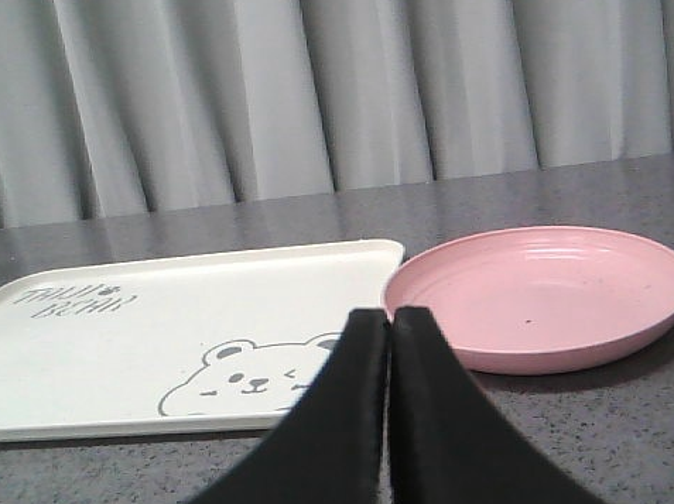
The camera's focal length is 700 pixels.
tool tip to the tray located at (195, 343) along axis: 12.4 in.
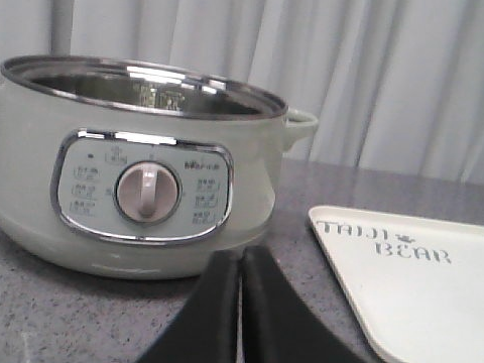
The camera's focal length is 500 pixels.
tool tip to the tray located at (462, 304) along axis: 9.3 in.
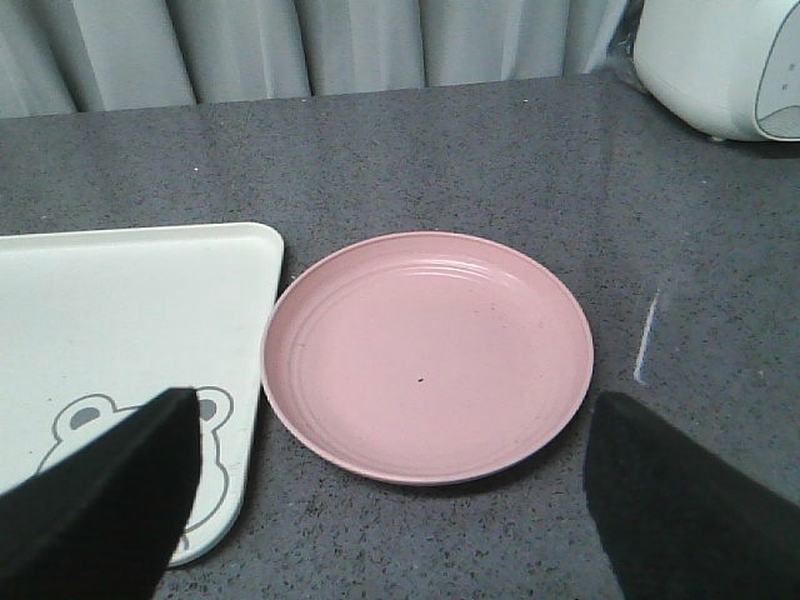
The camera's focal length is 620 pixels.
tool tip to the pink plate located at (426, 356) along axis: 9.5 in.
